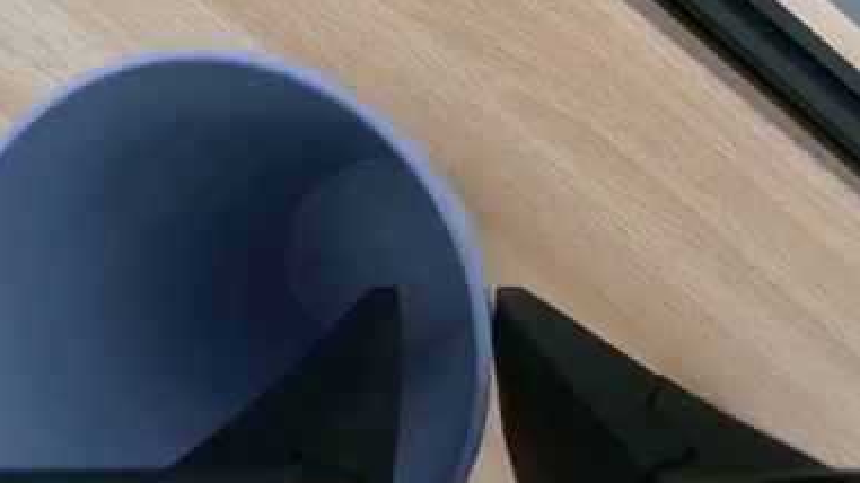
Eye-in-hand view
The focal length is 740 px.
1. to reach the cup at (118,256) do the jaws go right?
No.
2. I'd like the distance from the camera to the cup at (118,256). Answer in mm. No need to be exact. Answer in a sentence.
The photo places the cup at (118,256) at a depth of 135 mm.
